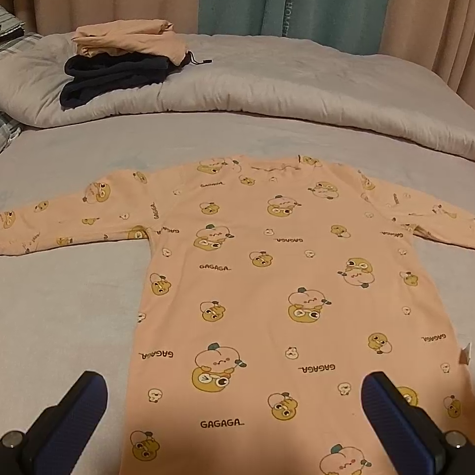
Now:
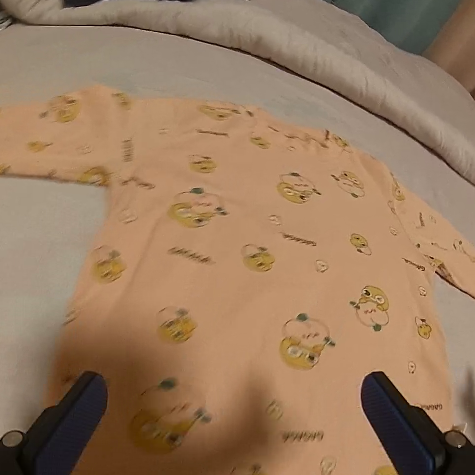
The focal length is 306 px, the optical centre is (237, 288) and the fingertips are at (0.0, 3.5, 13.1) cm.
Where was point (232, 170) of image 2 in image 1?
[231, 206]
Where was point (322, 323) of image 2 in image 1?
[317, 291]
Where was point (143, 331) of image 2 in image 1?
[191, 318]
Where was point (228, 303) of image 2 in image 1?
[245, 291]
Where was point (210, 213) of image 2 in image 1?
[222, 238]
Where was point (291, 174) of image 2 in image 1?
[276, 197]
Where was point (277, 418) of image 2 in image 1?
[295, 358]
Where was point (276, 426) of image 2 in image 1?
[296, 363]
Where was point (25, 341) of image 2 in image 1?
[111, 339]
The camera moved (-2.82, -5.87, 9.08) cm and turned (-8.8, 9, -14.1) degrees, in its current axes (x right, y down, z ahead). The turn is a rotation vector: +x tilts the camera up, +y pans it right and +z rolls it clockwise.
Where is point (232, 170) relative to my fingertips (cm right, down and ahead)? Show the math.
Same point in image 1: (231, 206)
Lens distortion: small
With the camera's turn undone = (231, 206) rotated by (8.8, -9, 14.1) degrees = (209, 147)
Disparity in x = 209 - 232 = -23 px
Pixels from centre = 209 - 237 = -28 px
Depth = (focal length × move right - pixels from centre × move ahead) / disparity = (306 × (-2.82) - (-28) × 9.08) / (-23) = (-862.92 - (-254.24)) / (-23) = -608.68 / (-23) = 26.5 cm
Right of the camera ≈ -0.4 cm
Down from the camera ≈ -10.8 cm
Offset = (right, down, depth) - fingertips = (-0.4, -10.8, 26.5) - (0.0, 3.5, 13.1) = (-0.4, -14.3, 13.4) cm
Between the fingers? no
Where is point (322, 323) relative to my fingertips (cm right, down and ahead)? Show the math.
Same point in image 1: (317, 291)
Lens distortion: small
With the camera's turn undone = (317, 291) rotated by (8.8, -9, 14.1) degrees = (271, 258)
Disparity in y = 258 - 323 = -65 px
Pixels from centre = 258 - 288 = -30 px
Depth = (focal length × move down - pixels from centre × move ahead) / disparity = (306 × (-5.87) - (-30) × 9.08) / (-65) = (-1796.22 - (-272.4)) / (-65) = -1523.82 / (-65) = 23.4 cm
Right of the camera ≈ 6.7 cm
Down from the camera ≈ 2.8 cm
Offset = (right, down, depth) - fingertips = (6.7, 2.8, 23.4) - (0.0, 3.5, 13.1) = (6.7, -0.7, 10.3) cm
Between the fingers? no
